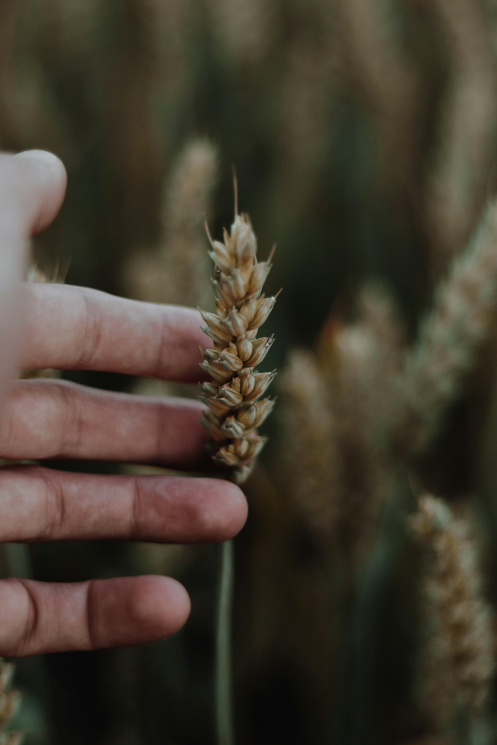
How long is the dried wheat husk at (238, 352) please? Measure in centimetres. 5.8 cm, roughly.
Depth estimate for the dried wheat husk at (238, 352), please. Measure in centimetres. It's 19.9 cm away.
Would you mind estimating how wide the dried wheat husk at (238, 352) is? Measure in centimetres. About 1.4 cm.
